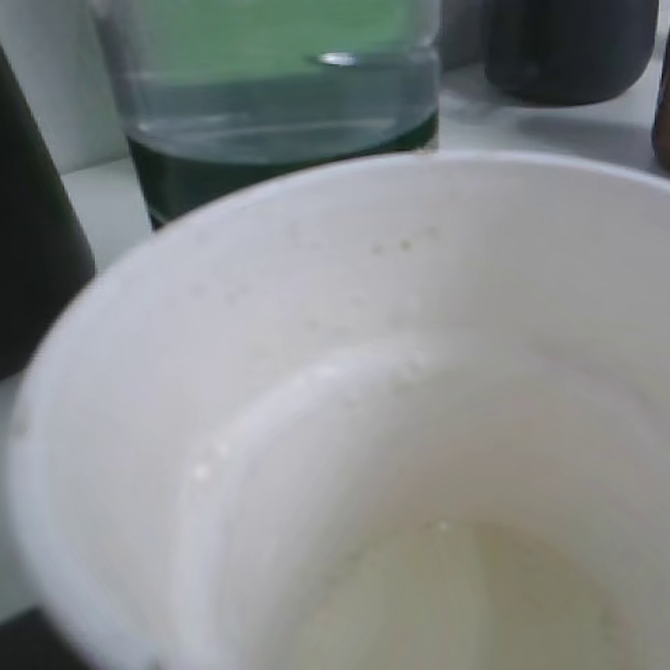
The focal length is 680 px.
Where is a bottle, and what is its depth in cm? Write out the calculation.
Position in the image: (249, 91)
Edges: (120, 113), (436, 113)
Span in the image = 436 - 120 = 316 px
Real span ~ 5.4 cm
Depth = focal length * real span / span in the image = 680 * 5.4 / 316 = 11.6 cm
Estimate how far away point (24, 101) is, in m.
0.193
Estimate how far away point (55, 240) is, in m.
0.197
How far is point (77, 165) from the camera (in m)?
0.304
